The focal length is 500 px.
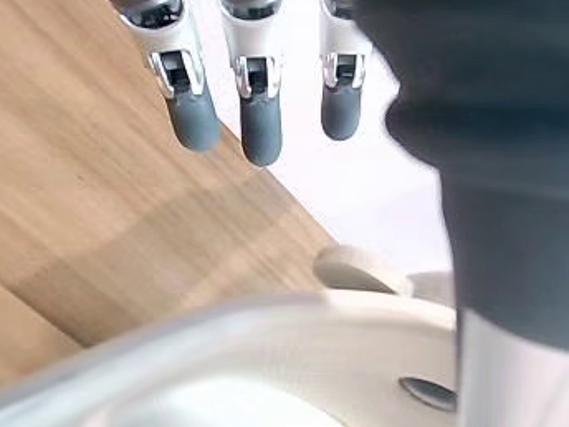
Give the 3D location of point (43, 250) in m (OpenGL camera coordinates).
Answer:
(-0.047, -0.007, -0.097)

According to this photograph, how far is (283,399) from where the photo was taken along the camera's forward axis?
0.136 metres

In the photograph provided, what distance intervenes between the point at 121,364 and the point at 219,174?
0.151 feet

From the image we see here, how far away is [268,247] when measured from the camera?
0.115 m

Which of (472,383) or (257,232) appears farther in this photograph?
(257,232)

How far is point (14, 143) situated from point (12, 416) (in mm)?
55

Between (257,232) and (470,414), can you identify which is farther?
(257,232)

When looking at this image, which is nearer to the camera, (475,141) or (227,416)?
(475,141)

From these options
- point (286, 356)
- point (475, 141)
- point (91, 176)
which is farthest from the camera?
point (286, 356)

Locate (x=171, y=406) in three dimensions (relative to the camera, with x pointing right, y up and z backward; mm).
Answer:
(-30, -51, -131)

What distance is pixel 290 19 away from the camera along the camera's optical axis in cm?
15.9

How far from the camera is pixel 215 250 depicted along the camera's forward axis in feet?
0.359

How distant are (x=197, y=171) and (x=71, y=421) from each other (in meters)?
0.064

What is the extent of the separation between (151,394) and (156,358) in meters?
0.022

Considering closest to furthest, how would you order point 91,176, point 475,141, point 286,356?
point 475,141, point 91,176, point 286,356

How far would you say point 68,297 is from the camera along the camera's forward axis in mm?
100

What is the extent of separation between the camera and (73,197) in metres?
0.098

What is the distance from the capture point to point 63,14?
0.314 feet

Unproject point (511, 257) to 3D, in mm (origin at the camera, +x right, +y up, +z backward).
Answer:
(26, -5, -57)

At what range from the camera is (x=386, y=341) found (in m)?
0.104

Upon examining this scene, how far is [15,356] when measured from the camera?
0.323 ft
